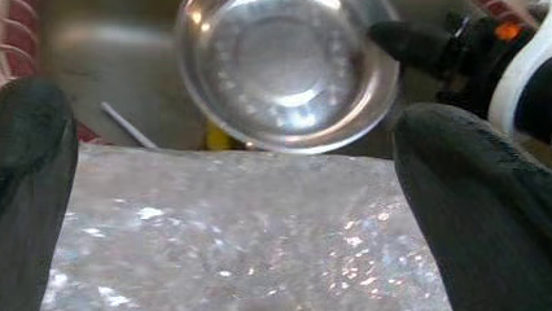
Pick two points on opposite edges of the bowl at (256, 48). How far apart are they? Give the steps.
Real size ≈ 14.1 cm
Endpoints: (178, 48), (379, 48)
Size in pixels = 379 - 178 = 201 px
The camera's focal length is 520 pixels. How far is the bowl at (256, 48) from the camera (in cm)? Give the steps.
Distance = focal length × real size / size in pixels = 520 × 14.1 / 201 = 36.5 cm
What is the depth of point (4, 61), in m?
0.207
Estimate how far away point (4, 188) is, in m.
0.067
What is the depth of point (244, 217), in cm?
14.8
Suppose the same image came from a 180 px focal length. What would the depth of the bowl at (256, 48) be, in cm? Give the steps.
Distance = focal length × real size / size in pixels = 180 × 14.1 / 201 = 12.6 cm
